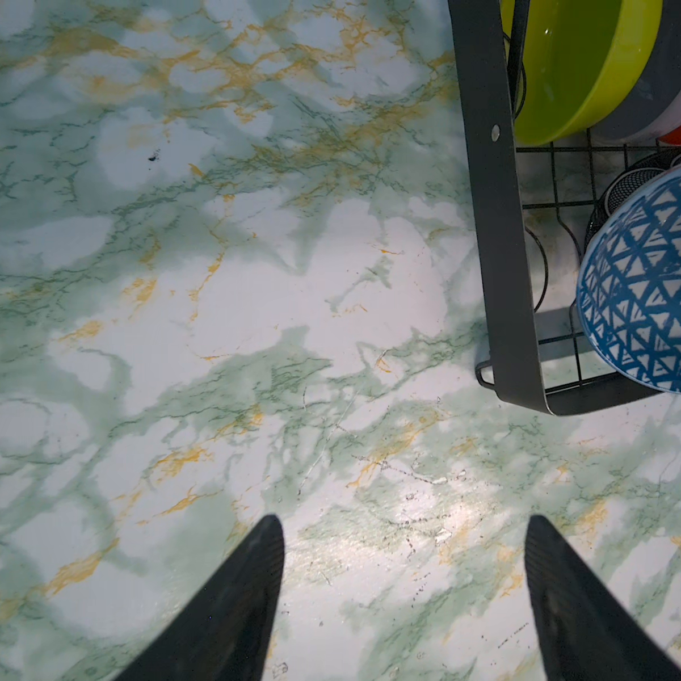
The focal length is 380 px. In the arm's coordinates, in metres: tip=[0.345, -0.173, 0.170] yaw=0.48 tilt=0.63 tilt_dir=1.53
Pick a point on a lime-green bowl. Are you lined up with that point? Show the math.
Lime-green bowl: at (589, 38)
Going straight down, the gripper lands at: (312, 422)
Offset right in the picture ≈ 0.139 m
Offset up in the picture ≈ 0.207 m
Picture right, in the arm's axes = (cos(yaw), sin(yaw)) = (cos(0.48), sin(0.48)) = (0.887, 0.462)
Picture up, in the arm's axes = (-sin(yaw), cos(yaw)) = (-0.462, 0.887)
Move = offset right * picture right + offset up * picture up = 0.139 * (0.887, 0.462) + 0.207 * (-0.462, 0.887) = (0.028, 0.248) m
Target = tip + move = (0.345, -0.173) + (0.028, 0.248) = (0.373, 0.075) m
Length of the move = sqrt(0.028^2 + 0.248^2) = 0.250 m
Lined up (within 0.02 m)? 0.250 >= 0.02, so no
